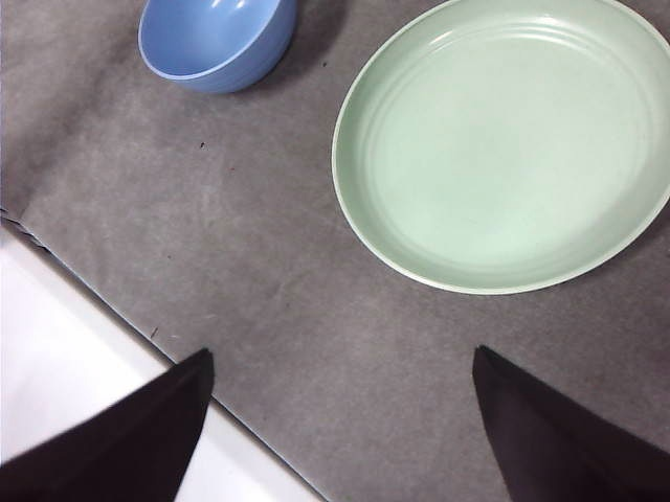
<question>Move the jaws to point at the bowl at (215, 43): how far each way?</question>
<answer>0.114 meters to the left; 0.091 meters up</answer>
<question>Move the jaws to point at the plate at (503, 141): how far each way?</question>
<answer>0.101 meters to the right; 0.027 meters up</answer>
<question>What distance along the pointing axis separates the jaws from the bowl?</question>
<answer>~0.355 meters</answer>
<question>Looking down the gripper's axis, how far ahead of the tips is the plate?</question>
<answer>~0.200 meters</answer>
